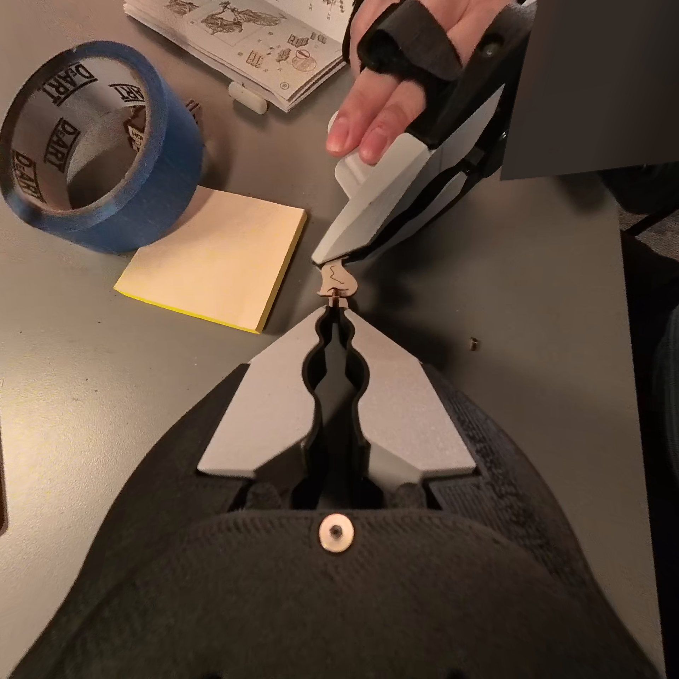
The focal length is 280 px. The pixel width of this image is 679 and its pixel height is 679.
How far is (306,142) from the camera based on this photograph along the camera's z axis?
197 mm

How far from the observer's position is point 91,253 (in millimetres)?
160

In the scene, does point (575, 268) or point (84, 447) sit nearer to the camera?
point (84, 447)

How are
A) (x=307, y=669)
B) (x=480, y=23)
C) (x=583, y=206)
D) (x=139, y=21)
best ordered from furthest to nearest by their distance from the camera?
(x=139, y=21) → (x=583, y=206) → (x=480, y=23) → (x=307, y=669)

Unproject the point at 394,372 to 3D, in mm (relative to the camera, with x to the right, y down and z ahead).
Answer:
(18, 11, 93)

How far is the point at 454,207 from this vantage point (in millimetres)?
188

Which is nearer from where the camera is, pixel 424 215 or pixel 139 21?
pixel 424 215

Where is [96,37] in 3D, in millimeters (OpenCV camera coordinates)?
(-183, -228, 215)

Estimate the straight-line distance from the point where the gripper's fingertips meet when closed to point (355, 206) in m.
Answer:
0.05

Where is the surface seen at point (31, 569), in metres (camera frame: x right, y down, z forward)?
(-0.124, 0.093, 0.115)

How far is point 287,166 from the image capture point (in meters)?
0.19

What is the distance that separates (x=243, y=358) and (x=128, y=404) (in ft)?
0.19

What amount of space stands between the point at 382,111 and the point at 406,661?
16.4 centimetres

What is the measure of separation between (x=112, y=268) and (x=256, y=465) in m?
0.16

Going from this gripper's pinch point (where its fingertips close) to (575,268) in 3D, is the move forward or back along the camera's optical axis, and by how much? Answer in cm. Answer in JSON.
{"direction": "forward", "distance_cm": 2.7}

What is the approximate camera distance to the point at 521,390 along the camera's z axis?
0.500 ft

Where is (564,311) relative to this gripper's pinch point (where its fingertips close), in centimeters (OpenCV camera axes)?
(13.4, -0.2, 1.7)

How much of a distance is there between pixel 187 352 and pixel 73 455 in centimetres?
6.5

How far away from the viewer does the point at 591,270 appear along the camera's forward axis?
180mm

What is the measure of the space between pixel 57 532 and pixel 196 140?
0.19 m

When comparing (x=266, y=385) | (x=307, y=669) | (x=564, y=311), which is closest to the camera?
(x=307, y=669)

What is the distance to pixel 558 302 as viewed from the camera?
17.1cm

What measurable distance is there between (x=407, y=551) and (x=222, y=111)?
0.27 m

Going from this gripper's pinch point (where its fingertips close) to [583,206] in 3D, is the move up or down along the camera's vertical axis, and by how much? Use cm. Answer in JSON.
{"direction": "up", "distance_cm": 7.6}

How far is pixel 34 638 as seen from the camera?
0.357 feet

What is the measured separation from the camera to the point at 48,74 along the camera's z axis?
5.68 inches

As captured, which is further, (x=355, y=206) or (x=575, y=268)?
(x=575, y=268)
